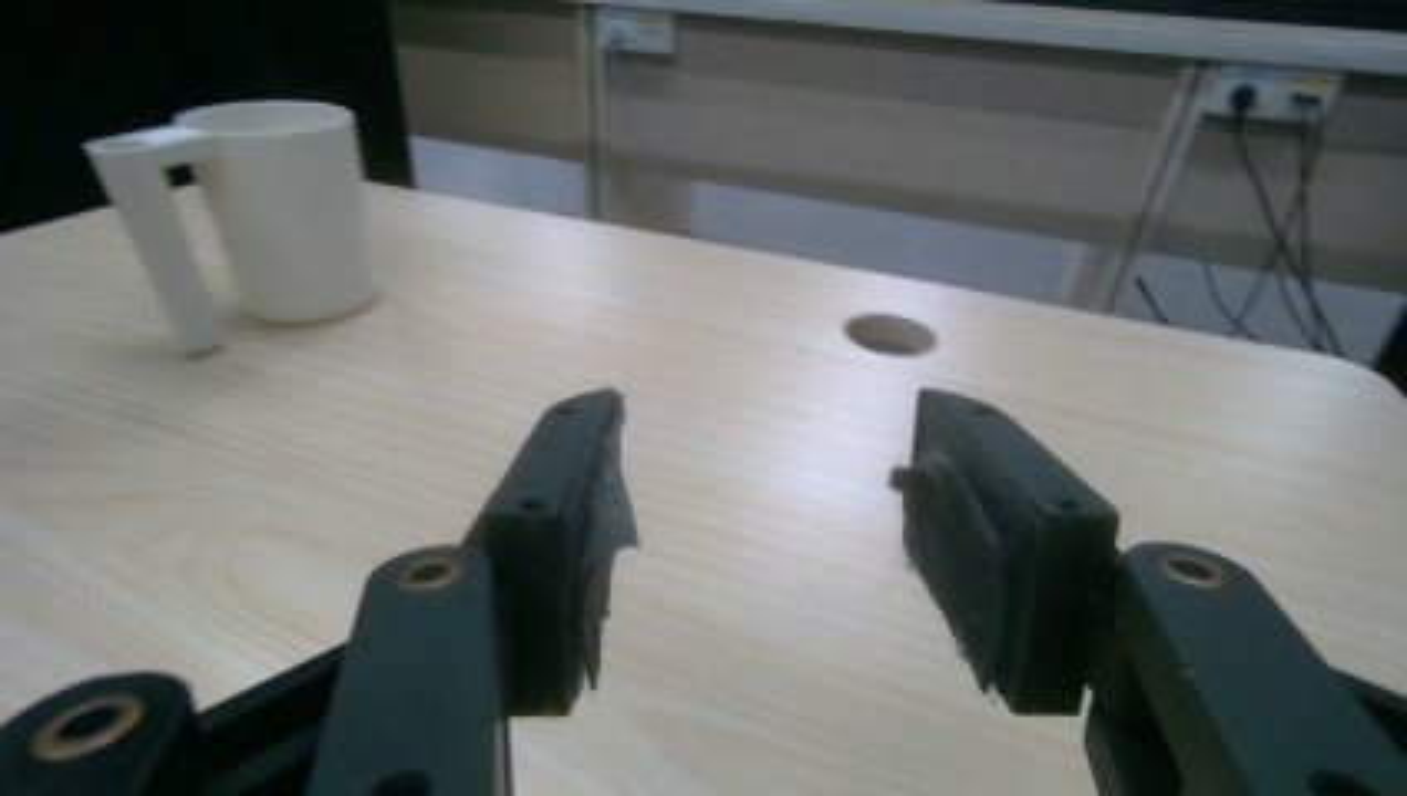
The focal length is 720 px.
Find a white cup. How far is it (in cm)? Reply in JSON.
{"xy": [270, 154], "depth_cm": 32.2}
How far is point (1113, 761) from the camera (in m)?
0.065
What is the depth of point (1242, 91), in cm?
122.9
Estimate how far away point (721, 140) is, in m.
1.639
